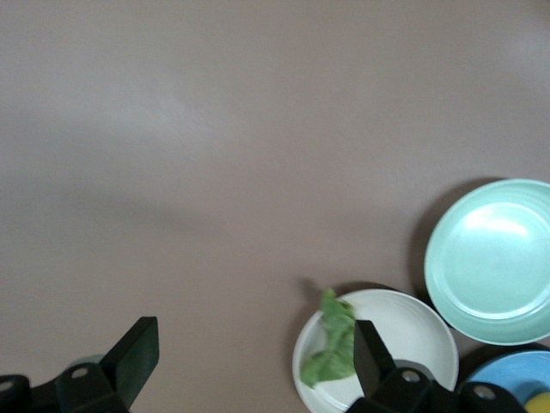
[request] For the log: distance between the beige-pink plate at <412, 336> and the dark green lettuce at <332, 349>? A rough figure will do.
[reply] about 103 millimeters
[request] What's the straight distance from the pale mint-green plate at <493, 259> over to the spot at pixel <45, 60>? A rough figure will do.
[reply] about 594 millimeters
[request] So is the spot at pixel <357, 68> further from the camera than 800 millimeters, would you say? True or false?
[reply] false
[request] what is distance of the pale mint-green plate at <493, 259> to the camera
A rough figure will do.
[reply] about 397 millimeters
